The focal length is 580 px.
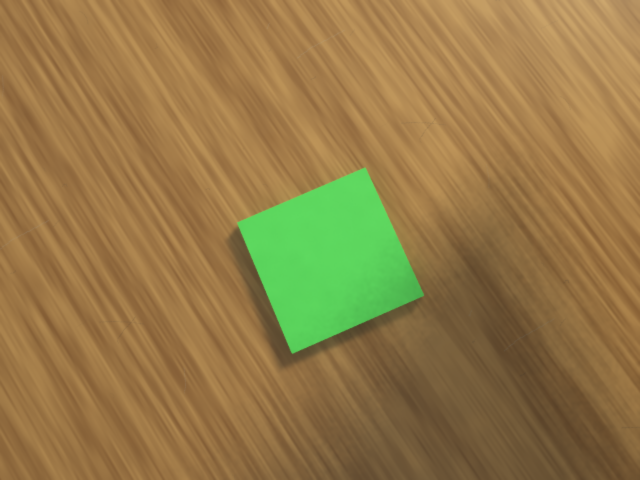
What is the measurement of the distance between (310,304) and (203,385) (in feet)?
0.190

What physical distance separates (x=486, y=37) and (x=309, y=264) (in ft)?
0.439

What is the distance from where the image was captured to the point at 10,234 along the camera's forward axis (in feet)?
0.858

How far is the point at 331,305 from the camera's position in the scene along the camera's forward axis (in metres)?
0.249

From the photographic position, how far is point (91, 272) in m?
0.258

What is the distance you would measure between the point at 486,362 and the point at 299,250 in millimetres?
94

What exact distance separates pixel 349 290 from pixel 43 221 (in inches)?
5.55

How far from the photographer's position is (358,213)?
0.254m

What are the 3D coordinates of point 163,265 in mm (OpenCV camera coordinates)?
(-69, 11, 258)

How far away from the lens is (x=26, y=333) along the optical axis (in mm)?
255

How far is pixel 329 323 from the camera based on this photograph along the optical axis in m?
0.248

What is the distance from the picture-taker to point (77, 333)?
25.5 centimetres

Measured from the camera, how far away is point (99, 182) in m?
0.264

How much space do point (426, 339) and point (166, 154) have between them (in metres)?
0.143

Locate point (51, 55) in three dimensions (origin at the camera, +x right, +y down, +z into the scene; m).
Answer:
(-0.126, -0.087, 0.273)

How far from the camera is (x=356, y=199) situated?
0.255 meters

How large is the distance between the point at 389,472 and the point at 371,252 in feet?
0.304

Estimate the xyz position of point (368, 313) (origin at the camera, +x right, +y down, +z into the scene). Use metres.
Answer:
(0.021, 0.031, 0.248)
